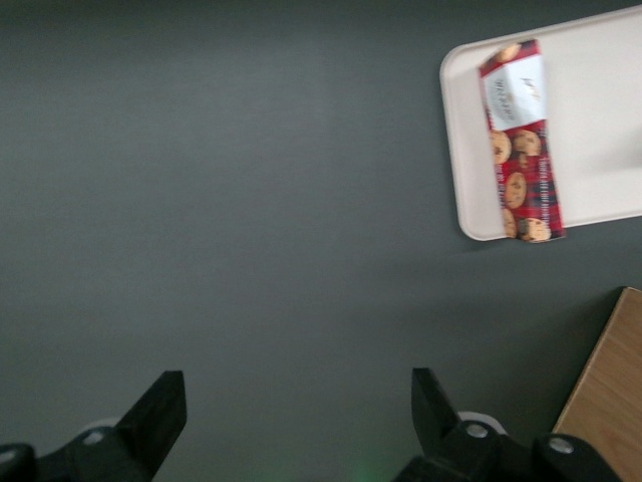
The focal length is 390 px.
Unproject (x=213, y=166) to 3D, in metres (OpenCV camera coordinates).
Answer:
(-0.165, -0.119, 0.580)

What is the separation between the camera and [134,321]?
2.115 ft

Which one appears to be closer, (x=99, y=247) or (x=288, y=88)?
(x=288, y=88)

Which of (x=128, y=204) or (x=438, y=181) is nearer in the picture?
(x=438, y=181)

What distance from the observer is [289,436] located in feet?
2.185

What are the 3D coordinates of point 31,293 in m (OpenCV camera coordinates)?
(-0.491, 0.080, 0.649)

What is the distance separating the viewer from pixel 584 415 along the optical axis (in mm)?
561

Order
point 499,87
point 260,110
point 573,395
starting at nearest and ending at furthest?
point 499,87 → point 260,110 → point 573,395

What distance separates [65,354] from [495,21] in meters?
0.845

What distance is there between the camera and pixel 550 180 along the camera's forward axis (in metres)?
0.463

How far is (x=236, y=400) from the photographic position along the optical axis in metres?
0.660

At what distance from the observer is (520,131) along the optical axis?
1.560 ft

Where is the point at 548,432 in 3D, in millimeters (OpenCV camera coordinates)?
(362, 300, 623)

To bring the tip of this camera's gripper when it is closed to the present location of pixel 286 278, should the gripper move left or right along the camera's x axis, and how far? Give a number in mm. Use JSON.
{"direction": "left", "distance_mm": 46}

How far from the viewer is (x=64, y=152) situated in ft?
1.949

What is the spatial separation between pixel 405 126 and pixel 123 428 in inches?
20.36

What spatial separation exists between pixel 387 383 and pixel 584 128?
46.9 centimetres

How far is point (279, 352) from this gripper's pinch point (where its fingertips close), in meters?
0.490

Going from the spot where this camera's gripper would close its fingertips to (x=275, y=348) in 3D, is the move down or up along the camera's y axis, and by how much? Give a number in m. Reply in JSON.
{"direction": "down", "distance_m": 0.115}

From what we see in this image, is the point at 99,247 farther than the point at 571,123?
Yes

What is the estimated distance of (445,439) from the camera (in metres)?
0.101

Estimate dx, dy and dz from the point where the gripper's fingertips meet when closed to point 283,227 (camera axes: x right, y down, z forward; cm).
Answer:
(-4.9, -8.1, 42.7)

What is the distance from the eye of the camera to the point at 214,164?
579 mm

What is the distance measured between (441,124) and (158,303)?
0.517 meters

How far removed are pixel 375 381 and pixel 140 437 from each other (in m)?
0.558

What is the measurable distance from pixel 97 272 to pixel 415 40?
0.598 metres

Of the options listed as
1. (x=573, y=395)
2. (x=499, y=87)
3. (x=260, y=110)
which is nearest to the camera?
(x=499, y=87)
